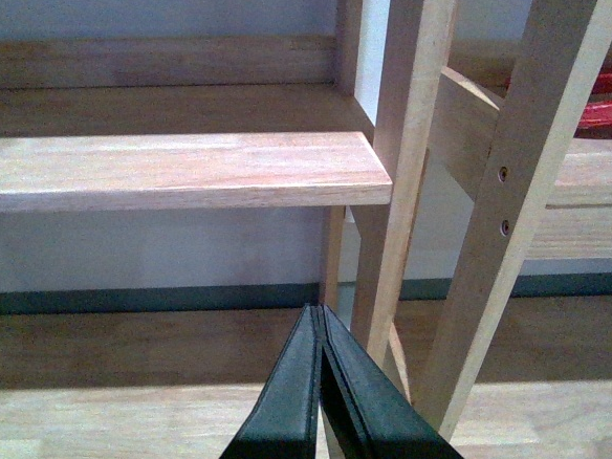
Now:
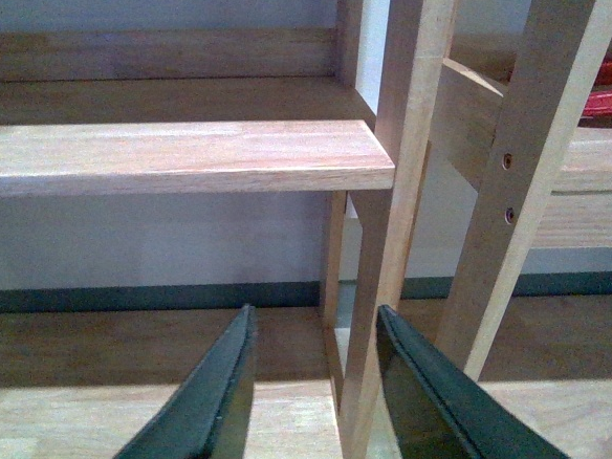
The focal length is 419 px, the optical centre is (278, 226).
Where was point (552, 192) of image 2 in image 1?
[546, 206]
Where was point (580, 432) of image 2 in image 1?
[574, 433]
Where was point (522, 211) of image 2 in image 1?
[517, 224]
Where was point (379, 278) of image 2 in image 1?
[377, 288]
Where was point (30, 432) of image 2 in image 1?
[35, 433]
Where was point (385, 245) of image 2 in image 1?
[382, 258]
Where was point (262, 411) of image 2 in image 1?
hidden
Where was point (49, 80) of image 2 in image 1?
[51, 87]
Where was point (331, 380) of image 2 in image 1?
hidden
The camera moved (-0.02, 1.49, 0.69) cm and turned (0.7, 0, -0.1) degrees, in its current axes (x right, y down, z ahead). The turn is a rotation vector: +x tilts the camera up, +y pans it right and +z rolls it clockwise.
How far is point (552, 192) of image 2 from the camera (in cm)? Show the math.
In image 1: (546, 206)
Lens distortion: small
Without the rotation = (546, 206) rotated by (-0.7, 0, 0.1) degrees = (546, 212)
Shift in y = 212 - 192 = 20 px
Pixels from centre = 212 - 226 = -14 px
Depth = (focal length × move down - pixels from centre × move ahead) / shift = (419 × 1.49 - (-14) × 0.69) / 20 = (624.31 - (-9.66)) / 20 = 633.97 / 20 = 31.7 cm
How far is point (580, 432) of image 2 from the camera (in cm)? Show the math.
In image 1: (574, 433)
Lens distortion: small
Without the rotation = (574, 433) rotated by (-0.7, 0, 0.1) degrees = (575, 440)
Shift in y = 440 - 432 = 8 px, too small to triangulate
Depth by eye ≈ 58.1 cm
